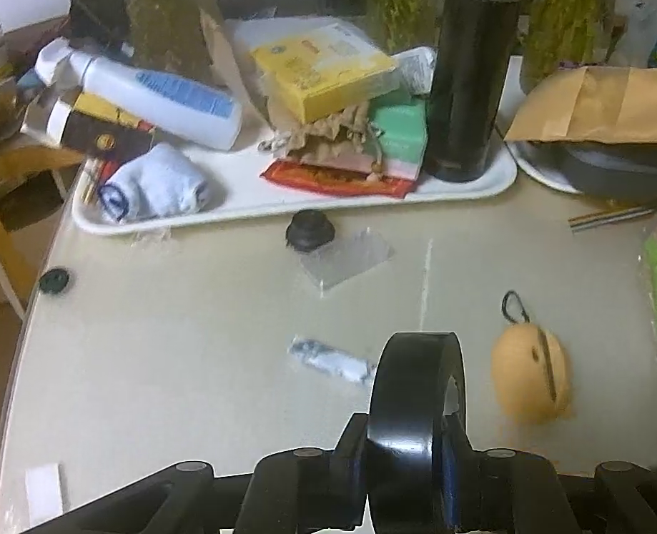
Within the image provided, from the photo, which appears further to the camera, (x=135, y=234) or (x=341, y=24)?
(x=341, y=24)

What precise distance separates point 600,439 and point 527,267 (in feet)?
0.54

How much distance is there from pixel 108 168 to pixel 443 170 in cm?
33.3

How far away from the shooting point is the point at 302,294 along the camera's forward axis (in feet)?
1.34

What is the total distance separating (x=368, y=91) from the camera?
0.45 m

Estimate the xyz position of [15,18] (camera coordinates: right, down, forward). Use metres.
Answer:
(-0.694, -0.540, 0.912)

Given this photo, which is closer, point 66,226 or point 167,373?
point 167,373

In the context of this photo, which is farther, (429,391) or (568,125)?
(568,125)

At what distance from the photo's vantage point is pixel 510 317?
38.5cm

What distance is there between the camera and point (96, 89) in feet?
1.54

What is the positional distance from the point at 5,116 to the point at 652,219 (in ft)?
3.10

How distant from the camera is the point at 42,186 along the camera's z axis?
86.8cm

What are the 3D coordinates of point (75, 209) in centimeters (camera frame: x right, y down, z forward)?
(-23.9, -5.7, 45.8)

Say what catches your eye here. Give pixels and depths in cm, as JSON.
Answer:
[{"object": "small yellow pouch", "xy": [531, 374], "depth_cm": 30.5}, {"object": "thin marbled stick", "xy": [332, 361], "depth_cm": 35.6}, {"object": "black tape roll", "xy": [415, 438], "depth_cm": 12.7}, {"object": "pale table", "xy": [181, 345], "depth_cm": 37.9}]

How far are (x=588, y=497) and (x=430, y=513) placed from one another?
0.05m

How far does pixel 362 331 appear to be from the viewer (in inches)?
15.13

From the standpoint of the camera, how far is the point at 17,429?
0.33 metres

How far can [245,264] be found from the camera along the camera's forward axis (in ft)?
1.42
